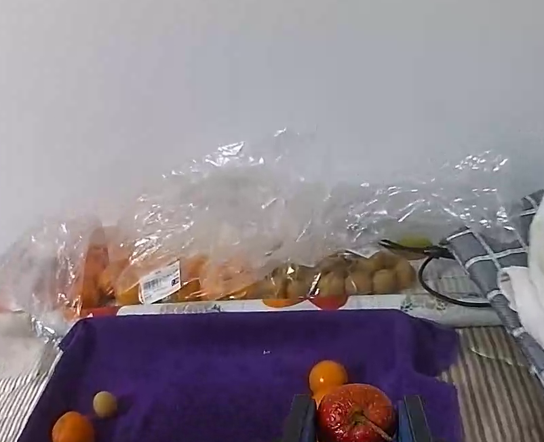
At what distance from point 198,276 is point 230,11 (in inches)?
11.37

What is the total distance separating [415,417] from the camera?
9.0cm

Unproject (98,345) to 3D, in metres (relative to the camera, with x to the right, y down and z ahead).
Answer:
(-0.185, 0.118, 0.395)

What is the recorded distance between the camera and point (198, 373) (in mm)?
358

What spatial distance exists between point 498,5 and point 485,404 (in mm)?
408

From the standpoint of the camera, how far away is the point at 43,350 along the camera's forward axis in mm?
438

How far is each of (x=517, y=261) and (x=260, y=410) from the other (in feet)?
0.848

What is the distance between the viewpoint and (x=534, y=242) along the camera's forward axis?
32.4 centimetres

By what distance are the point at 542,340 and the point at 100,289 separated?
46.6 centimetres

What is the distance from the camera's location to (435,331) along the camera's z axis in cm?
31.7

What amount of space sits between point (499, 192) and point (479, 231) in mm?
45

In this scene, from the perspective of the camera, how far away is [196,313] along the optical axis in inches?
15.17

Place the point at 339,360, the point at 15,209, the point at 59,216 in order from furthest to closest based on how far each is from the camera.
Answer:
the point at 15,209 > the point at 59,216 > the point at 339,360

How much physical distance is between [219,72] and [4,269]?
1.196ft

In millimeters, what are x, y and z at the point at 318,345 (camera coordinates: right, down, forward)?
(39, 108, 349)

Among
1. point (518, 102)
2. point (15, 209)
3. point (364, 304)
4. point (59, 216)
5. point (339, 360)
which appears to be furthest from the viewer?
point (15, 209)

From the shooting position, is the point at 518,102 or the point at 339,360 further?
the point at 518,102

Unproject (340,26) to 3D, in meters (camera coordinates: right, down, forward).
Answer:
(0.063, -0.211, 0.409)

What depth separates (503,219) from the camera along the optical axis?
32.0cm

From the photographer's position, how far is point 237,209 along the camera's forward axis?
447 millimetres

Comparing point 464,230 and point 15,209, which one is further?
point 15,209

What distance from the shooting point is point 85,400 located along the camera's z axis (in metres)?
0.348

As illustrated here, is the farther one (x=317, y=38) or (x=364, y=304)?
(x=317, y=38)
